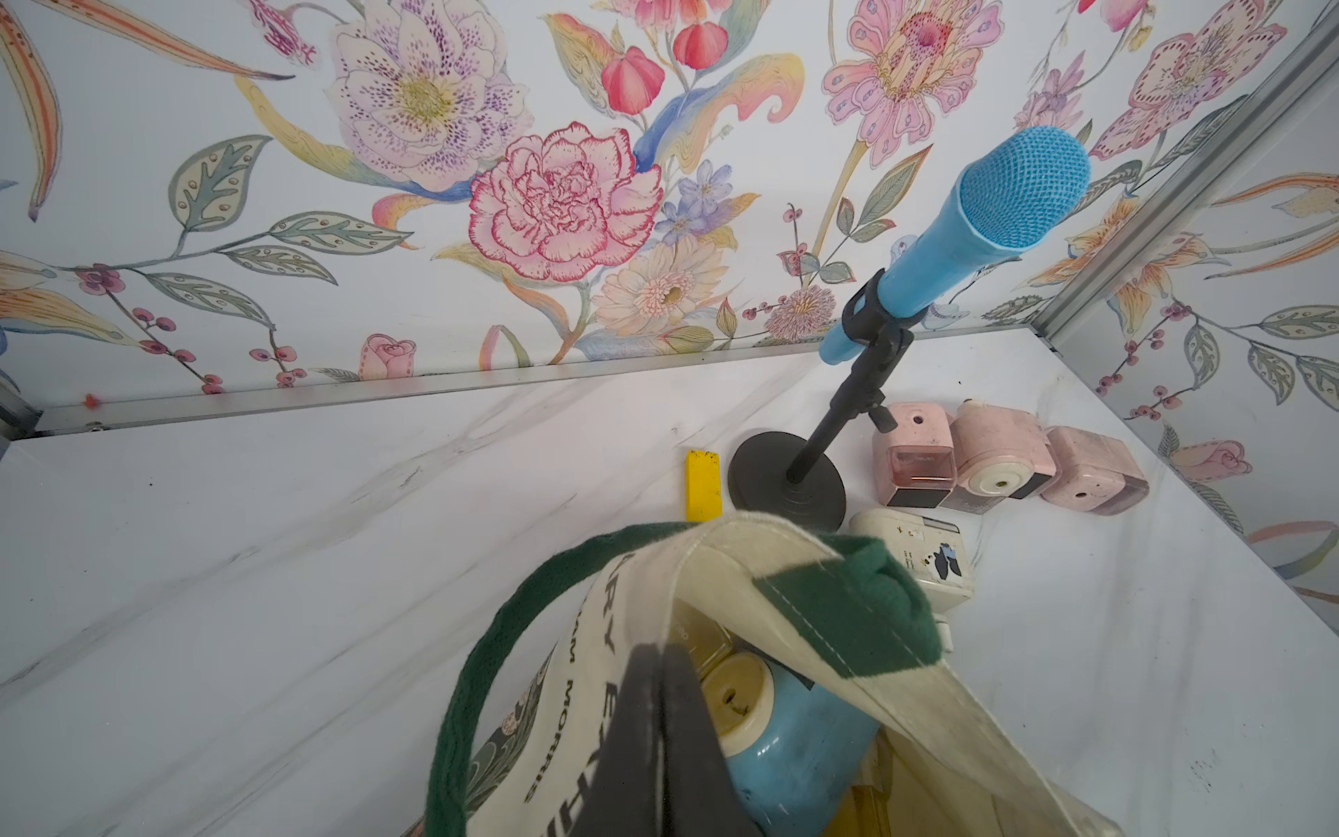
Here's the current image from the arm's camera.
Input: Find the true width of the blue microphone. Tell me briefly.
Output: Approximately 4.1 centimetres.
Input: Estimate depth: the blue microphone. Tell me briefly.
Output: 21.2 centimetres, roughly.
